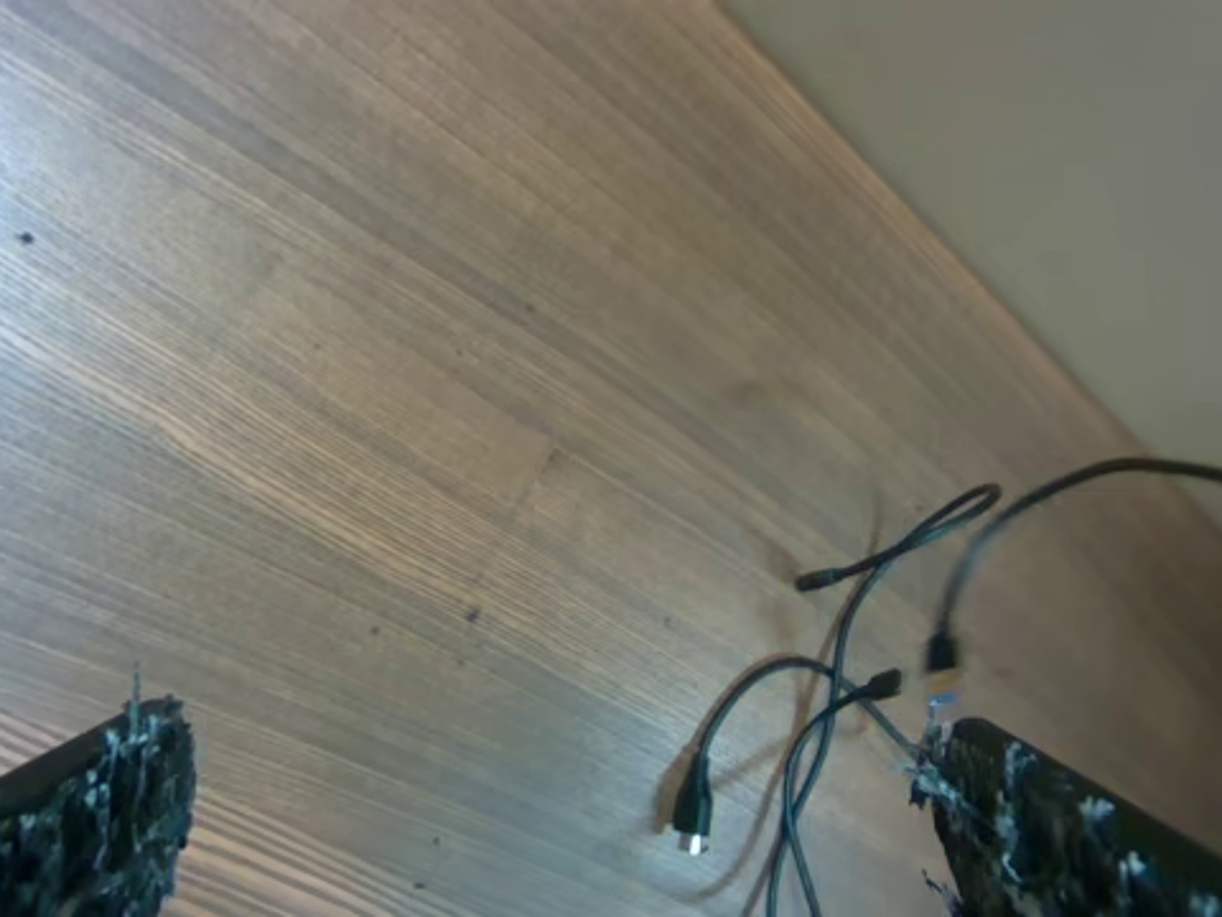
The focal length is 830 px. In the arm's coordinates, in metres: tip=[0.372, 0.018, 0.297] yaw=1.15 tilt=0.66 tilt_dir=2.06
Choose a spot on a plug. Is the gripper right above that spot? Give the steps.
Plug: pixel (691, 811)
Spot straight below the gripper: (277, 561)
Error right in the picture ≈ 0.229 m
Error up in the picture ≈ -0.147 m
Picture right, in the arm's axes = (cos(yaw), sin(yaw)) = (cos(1.15), sin(1.15)) = (0.408, 0.913)
Picture up, in the arm's axes = (-sin(yaw), cos(yaw)) = (-0.913, 0.408)
Move = error right · picture right + error up · picture up = 0.229 · (0.408, 0.913) + (-0.147) · (-0.913, 0.408) = (0.228, 0.149) m
New position = tip + move = (0.372, 0.018) + (0.228, 0.149) = (0.600, 0.167) m
Length of the move = √(0.228² + 0.149²) = 0.272 m
Lined up (within 0.02 m)? 0.272 ≥ 0.02, so no
